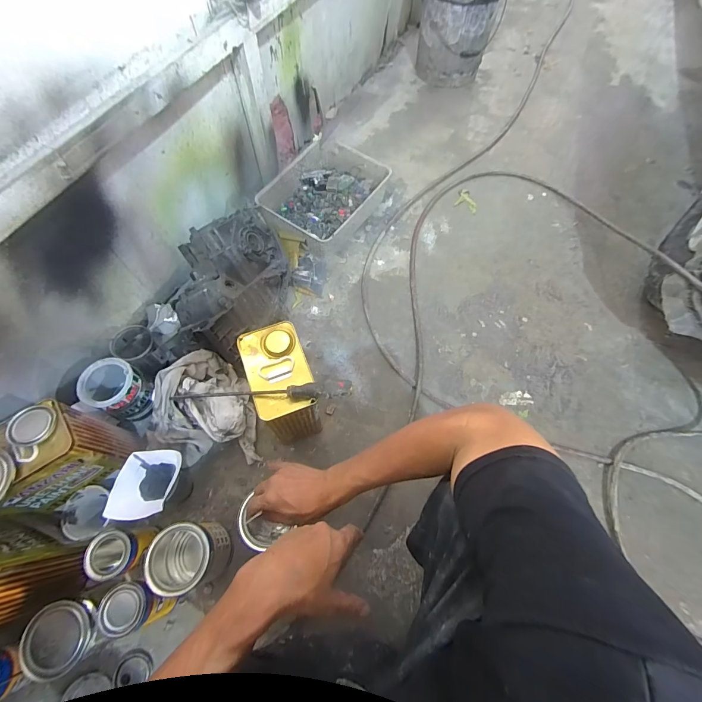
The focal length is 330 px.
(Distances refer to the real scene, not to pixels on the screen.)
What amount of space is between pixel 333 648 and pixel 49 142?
94.1 cm

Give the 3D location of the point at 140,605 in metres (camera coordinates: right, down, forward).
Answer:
(-0.330, 0.399, 0.523)

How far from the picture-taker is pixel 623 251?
1.014 metres

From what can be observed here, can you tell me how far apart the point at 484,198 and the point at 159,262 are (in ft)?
3.367

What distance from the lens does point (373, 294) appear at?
0.942 metres

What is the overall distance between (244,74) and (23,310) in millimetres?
716

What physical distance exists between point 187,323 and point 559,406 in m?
0.938

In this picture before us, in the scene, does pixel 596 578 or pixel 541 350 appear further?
pixel 541 350

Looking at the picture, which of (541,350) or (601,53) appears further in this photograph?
(601,53)

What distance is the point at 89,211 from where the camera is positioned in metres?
0.654

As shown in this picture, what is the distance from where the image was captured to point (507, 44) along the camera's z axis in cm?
154.0

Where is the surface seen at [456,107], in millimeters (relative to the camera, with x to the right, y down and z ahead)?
(425, -978, 1347)

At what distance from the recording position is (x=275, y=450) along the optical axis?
0.759 m

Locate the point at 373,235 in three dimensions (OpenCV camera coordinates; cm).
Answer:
(7.2, -36.2, 105.2)

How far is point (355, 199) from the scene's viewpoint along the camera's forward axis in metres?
1.062

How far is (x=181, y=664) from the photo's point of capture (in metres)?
0.276

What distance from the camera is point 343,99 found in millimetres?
1345

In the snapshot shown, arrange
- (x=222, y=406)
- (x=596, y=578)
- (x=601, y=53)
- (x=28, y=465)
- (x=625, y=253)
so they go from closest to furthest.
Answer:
(x=596, y=578) < (x=28, y=465) < (x=222, y=406) < (x=625, y=253) < (x=601, y=53)

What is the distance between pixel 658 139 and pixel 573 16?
949 mm

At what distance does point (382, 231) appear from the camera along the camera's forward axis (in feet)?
3.483

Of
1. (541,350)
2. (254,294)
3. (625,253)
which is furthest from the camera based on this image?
(625,253)

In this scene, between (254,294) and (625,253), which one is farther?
(625,253)

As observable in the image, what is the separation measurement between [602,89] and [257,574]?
204.3 centimetres
